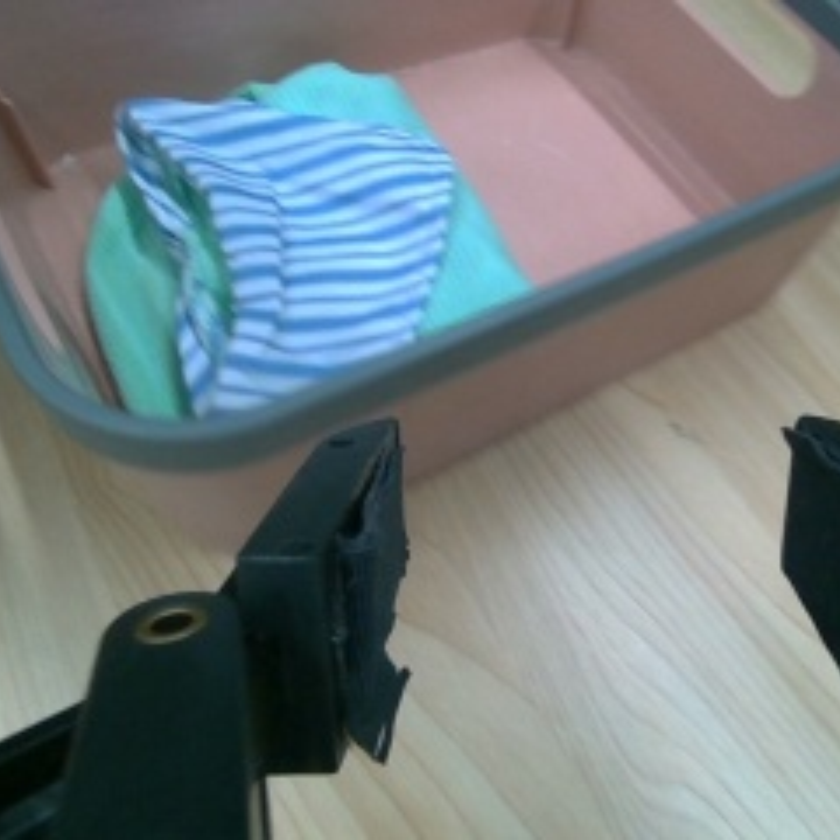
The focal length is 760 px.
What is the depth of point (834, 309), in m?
0.312
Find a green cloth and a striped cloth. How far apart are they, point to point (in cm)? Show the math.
Green cloth: at (327, 92), depth ~ 28.7 cm
Striped cloth: at (299, 201), depth ~ 25.1 cm
Gap in the image plane ~ 5.2 cm
Depth gap = 28.7 - 25.1 = 3.6 cm
Total distance = sqrt(gap in the image plane**2 + depth gap**2) = sqrt(5.2**2 + 3.6**2) = 6.3 cm
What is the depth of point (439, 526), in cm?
23.6
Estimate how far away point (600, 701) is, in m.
0.219
